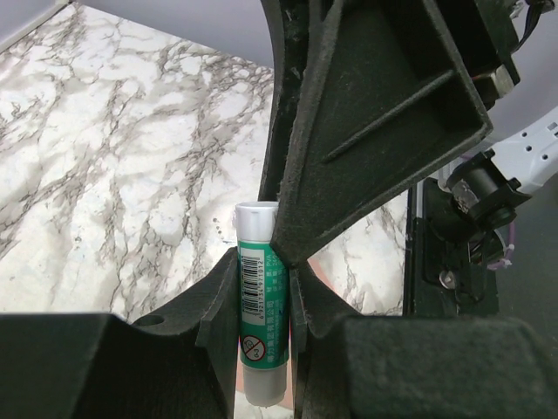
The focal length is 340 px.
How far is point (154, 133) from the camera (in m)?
0.527
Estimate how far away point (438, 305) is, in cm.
46.0
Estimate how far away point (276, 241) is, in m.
0.115
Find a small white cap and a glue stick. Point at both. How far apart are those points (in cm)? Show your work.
Small white cap: pixel (255, 216), depth ~ 11.8 cm
Glue stick: pixel (258, 345), depth ~ 4.3 cm
Gap in the image plane ~ 1.7 cm
Depth gap = 11.8 - 4.3 = 7.5 cm
Straight-line distance = sqrt(gap in the image plane**2 + depth gap**2) = sqrt(1.7**2 + 7.5**2) = 7.7 cm
